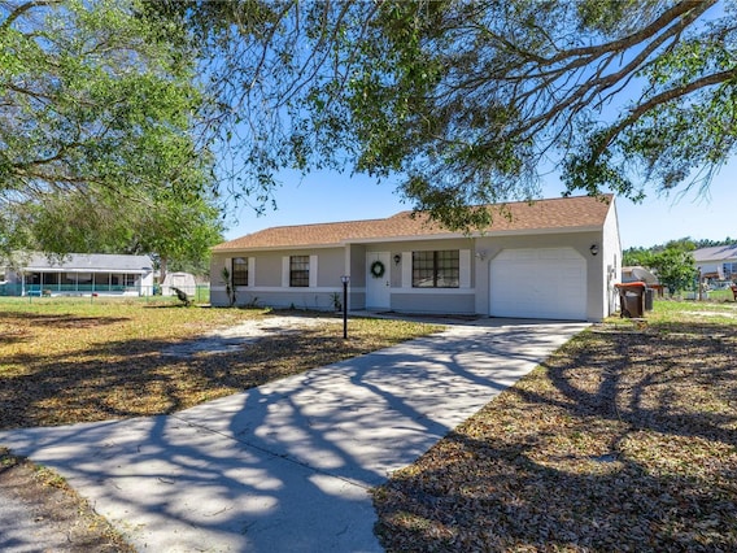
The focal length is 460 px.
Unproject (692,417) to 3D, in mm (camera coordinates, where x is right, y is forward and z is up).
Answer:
(3136, 4553, -1366)

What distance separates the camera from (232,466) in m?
3.40

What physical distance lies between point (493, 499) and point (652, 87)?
7.25 metres

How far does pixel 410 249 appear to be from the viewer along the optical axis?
16.0m

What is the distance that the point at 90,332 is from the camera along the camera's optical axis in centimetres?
1143

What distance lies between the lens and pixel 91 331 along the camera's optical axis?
1169cm

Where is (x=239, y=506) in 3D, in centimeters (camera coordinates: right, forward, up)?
(-80, 280, -143)

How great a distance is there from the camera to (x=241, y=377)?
6.49m

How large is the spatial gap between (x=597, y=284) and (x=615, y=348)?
15.3 feet

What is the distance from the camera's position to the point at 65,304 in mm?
23525

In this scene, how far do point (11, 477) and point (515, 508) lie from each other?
136 inches

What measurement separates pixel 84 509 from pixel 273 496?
1.14 m

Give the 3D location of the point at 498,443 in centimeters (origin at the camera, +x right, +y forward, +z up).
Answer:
(109, 387, -140)

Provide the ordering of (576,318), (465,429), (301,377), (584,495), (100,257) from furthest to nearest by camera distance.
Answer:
(100,257) → (576,318) → (301,377) → (465,429) → (584,495)

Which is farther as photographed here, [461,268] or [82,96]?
[461,268]

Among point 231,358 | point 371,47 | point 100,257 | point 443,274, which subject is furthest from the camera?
point 100,257

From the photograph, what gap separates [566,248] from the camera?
13191 mm

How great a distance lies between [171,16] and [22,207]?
9.39 meters

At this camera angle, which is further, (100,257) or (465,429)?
(100,257)

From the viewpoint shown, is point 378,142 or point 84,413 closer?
point 84,413

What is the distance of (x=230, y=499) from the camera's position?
9.52ft

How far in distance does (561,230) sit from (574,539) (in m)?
11.5

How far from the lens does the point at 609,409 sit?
4864 millimetres
